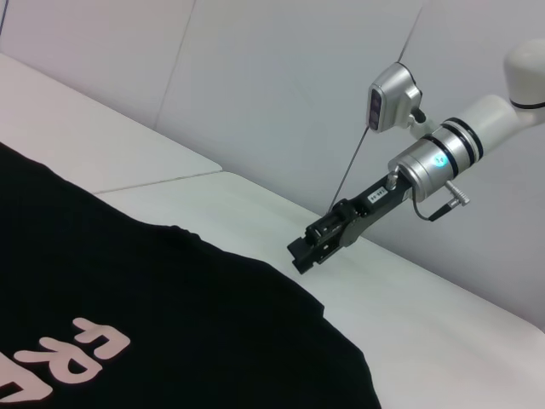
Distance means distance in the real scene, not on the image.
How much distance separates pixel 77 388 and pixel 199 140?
669 mm

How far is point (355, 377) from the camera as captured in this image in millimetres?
438

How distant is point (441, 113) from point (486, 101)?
0.754 ft

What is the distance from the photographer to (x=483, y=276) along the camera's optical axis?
2.686 feet

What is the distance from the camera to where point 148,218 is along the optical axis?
1.948 ft

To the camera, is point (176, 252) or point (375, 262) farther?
point (375, 262)

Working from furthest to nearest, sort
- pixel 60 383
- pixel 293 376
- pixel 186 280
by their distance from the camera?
pixel 186 280, pixel 293 376, pixel 60 383

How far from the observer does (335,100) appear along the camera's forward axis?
844mm

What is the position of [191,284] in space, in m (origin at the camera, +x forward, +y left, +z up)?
(0.481, 0.070, -0.071)

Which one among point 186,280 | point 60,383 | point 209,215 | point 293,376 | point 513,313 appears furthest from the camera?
point 513,313

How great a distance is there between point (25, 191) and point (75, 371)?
26.5cm

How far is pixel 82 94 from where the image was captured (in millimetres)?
993

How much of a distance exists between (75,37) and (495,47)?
2.393 feet

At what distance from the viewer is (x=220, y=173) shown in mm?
873

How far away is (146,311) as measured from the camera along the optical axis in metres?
0.42

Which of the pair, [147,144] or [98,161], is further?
[147,144]

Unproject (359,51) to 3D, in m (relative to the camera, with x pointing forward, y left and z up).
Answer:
(0.815, -0.146, 0.244)

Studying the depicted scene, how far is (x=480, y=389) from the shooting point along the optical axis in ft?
1.71

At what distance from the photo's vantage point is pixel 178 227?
57.7cm

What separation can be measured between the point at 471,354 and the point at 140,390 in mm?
408

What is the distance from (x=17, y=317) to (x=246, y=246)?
308mm

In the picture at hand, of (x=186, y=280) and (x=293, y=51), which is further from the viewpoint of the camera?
(x=293, y=51)

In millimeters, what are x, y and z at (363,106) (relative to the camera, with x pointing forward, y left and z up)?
(830, -155, 161)
